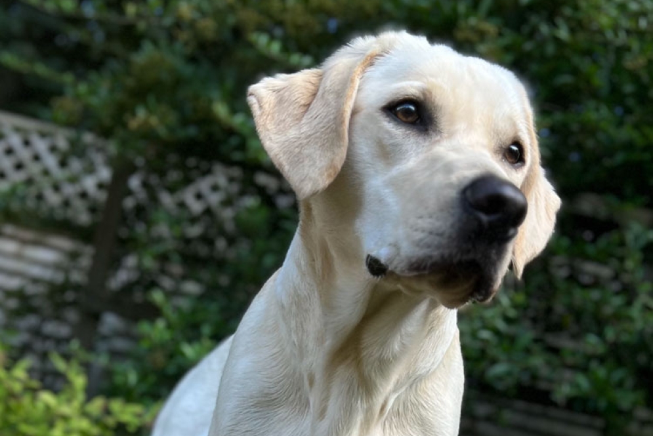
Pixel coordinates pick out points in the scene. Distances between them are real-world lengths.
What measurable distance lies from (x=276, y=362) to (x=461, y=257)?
678 millimetres

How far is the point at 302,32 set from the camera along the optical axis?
4.45 m

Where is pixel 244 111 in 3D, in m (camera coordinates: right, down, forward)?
(-0.46, -0.60, 4.45)

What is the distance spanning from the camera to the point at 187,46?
4785mm

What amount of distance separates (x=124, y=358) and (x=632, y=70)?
359cm

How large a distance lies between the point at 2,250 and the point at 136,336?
147 centimetres

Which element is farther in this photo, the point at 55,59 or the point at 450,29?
the point at 55,59

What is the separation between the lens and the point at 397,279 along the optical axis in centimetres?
191

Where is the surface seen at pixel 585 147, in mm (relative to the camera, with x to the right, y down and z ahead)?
(1372, -372, 4180)

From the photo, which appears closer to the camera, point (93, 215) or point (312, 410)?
point (312, 410)

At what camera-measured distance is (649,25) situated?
3.90m

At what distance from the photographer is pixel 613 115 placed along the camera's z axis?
402 centimetres

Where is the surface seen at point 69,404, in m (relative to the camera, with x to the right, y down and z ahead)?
(-1.24, 0.90, 3.81)

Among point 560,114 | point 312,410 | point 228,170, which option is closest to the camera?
point 312,410

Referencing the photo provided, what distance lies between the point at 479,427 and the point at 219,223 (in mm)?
1992

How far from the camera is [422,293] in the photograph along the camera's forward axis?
6.35 ft

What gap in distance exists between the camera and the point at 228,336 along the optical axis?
4.37 m

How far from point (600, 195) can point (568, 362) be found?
3.14 ft

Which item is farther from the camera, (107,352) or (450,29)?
(107,352)

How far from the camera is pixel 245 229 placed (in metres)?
4.55

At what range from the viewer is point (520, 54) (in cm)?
421

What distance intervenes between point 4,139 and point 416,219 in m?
4.83

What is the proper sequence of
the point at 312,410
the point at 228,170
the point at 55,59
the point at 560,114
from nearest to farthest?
the point at 312,410, the point at 560,114, the point at 228,170, the point at 55,59
